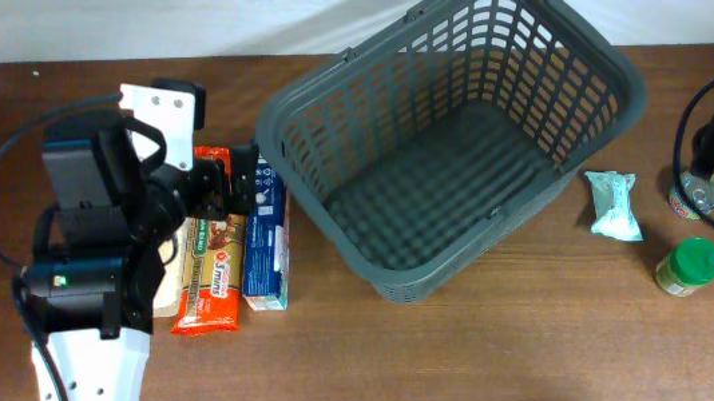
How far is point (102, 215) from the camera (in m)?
0.456
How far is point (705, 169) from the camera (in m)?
0.578
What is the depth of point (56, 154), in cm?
42.9
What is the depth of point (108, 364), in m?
0.410
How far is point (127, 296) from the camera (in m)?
0.431
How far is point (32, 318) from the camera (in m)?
0.416
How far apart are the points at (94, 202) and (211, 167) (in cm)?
12.9
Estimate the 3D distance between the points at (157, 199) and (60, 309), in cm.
13.5
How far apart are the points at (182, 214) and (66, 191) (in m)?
0.119
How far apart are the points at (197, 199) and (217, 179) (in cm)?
3.3
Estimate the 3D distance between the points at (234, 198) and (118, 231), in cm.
15.0
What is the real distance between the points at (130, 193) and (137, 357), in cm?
12.9
